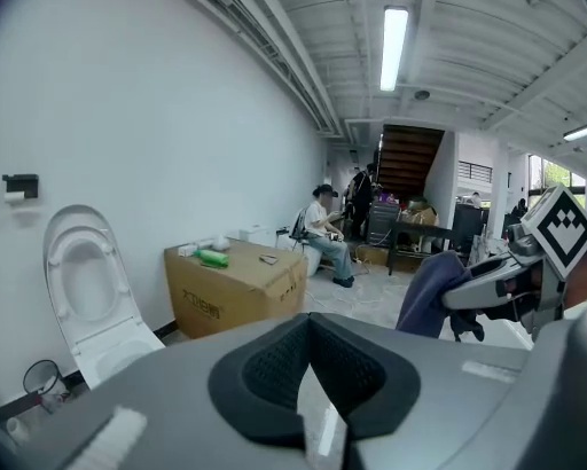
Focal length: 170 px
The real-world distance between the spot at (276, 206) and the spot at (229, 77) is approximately 1.53 metres.
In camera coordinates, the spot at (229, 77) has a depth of 1.11 metres.
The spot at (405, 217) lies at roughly 2.47 metres from the camera.
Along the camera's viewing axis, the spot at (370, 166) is 3.17 metres out.
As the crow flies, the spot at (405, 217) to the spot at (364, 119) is 1.86 metres.
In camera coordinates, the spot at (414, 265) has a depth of 2.55 metres.
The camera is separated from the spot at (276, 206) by 2.27 metres.
